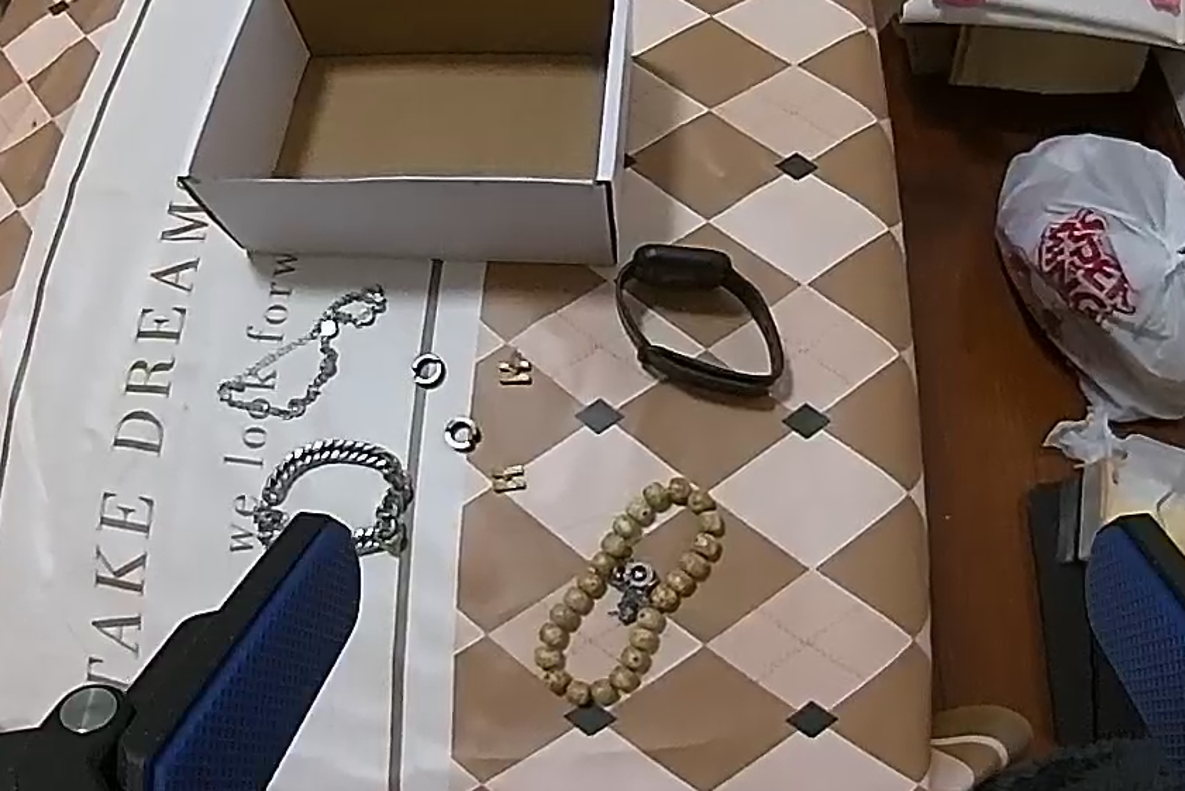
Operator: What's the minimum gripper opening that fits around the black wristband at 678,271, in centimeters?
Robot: Something like 6.6 centimeters.
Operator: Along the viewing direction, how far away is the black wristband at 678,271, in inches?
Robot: Looks like 13.8 inches.
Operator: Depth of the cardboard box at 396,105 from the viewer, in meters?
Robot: 0.400 meters from the camera.
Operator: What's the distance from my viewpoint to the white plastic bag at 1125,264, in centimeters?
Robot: 68.1 centimeters from the camera.
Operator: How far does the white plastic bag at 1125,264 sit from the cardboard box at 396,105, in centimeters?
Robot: ~57.8 centimeters
